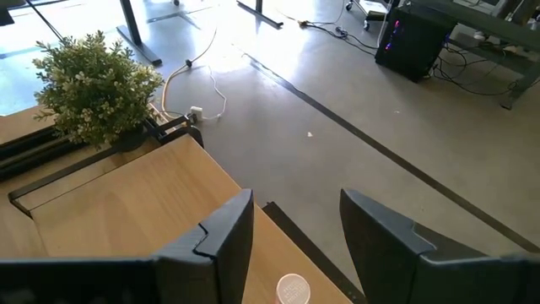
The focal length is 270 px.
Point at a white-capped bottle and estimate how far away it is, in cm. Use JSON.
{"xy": [294, 290], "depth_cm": 21.0}
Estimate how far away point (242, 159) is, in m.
1.64
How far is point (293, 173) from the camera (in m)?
1.60
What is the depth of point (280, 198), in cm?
148.3
